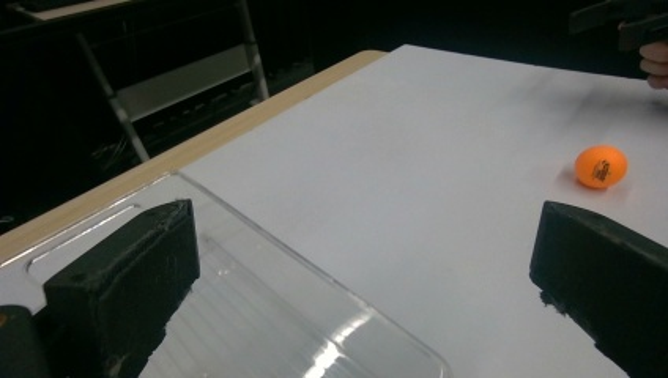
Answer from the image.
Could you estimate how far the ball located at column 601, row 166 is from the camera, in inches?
About 12.0 inches.
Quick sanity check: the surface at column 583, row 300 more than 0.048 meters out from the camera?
Yep.
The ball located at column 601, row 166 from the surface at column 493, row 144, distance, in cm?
About 11.4 centimeters.
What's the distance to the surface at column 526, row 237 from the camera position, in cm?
About 28.8 centimeters.
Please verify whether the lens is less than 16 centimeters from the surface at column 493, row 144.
Nope.
